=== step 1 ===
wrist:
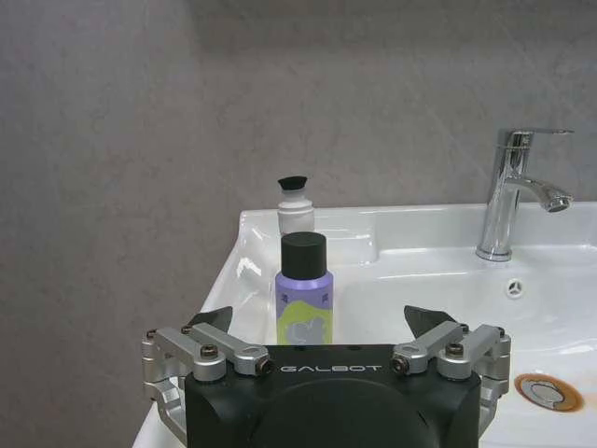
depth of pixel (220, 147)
Maybe 58.1 centimeters.
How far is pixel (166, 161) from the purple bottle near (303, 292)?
It's about 41.4 centimeters.
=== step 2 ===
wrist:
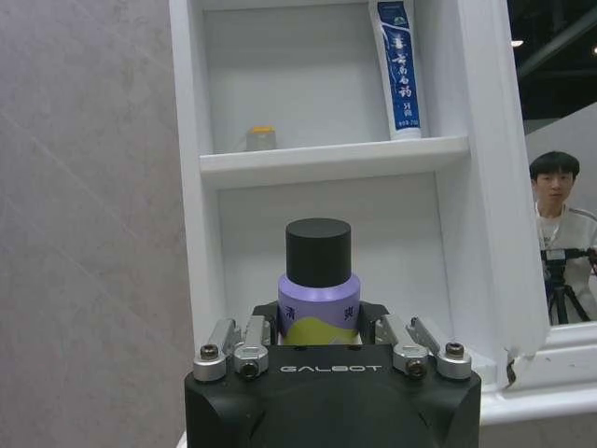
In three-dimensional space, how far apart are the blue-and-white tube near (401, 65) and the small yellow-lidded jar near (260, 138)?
Roughly 17.4 centimeters in a straight line.
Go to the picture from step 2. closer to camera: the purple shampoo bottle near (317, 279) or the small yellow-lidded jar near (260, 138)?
The purple shampoo bottle is in front.
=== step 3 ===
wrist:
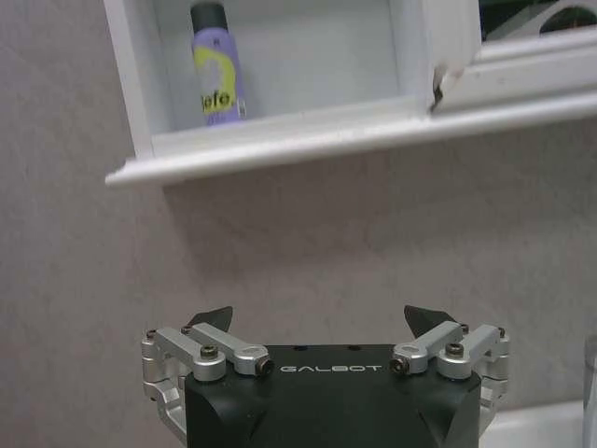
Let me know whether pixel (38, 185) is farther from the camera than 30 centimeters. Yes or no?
Yes.
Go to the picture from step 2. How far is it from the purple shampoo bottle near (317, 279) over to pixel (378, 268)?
The distance is about 27.9 centimeters.
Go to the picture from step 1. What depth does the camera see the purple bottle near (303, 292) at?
Roughly 26.7 centimeters from the viewpoint.
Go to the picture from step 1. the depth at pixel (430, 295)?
It's about 51.4 centimeters away.
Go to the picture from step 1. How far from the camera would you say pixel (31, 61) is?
That's 54.3 centimeters.
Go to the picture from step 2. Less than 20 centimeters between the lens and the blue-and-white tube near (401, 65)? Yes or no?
No.
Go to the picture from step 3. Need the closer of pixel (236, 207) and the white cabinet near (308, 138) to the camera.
I'd say the white cabinet near (308, 138).
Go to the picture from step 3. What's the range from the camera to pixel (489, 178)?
I'd estimate 44.6 centimeters.
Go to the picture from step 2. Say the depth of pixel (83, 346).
43.0 centimeters.
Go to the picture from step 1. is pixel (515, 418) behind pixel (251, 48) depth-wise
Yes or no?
No.
